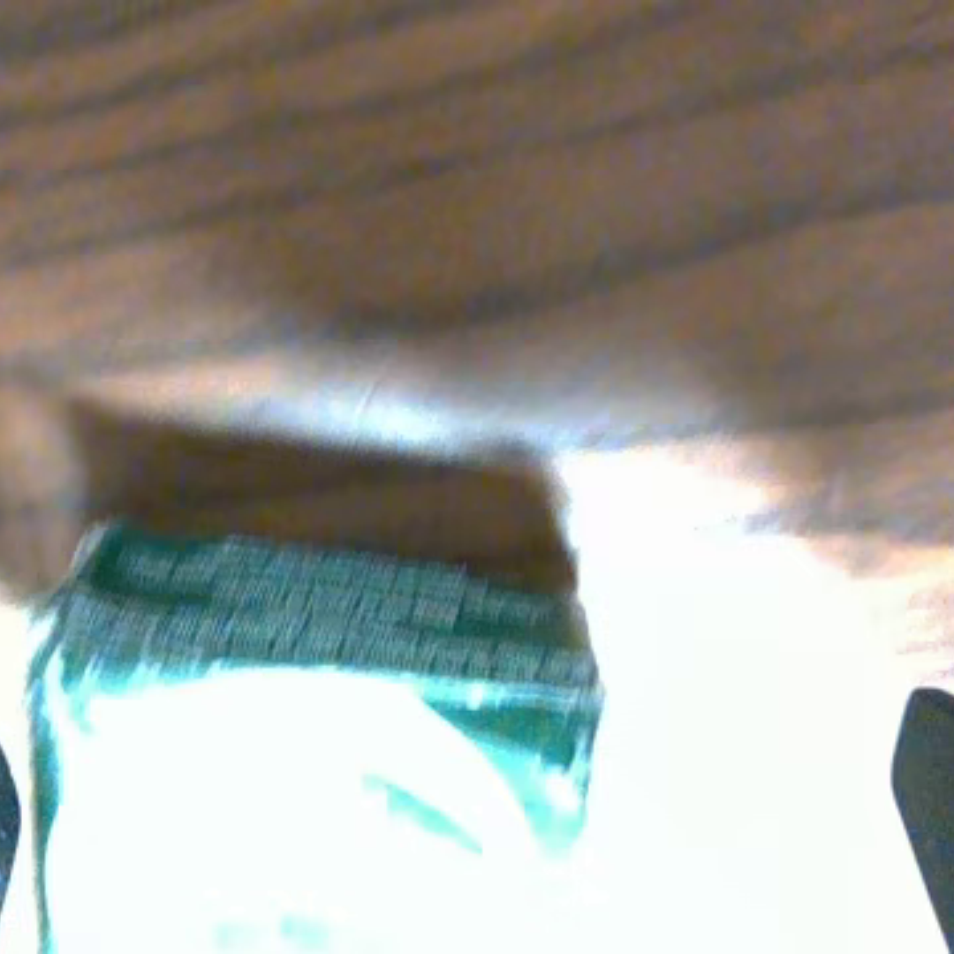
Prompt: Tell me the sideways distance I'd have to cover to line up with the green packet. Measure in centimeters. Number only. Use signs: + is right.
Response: -1.2

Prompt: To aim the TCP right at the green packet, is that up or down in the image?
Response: up

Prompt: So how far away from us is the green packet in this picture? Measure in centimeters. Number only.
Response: 8.6

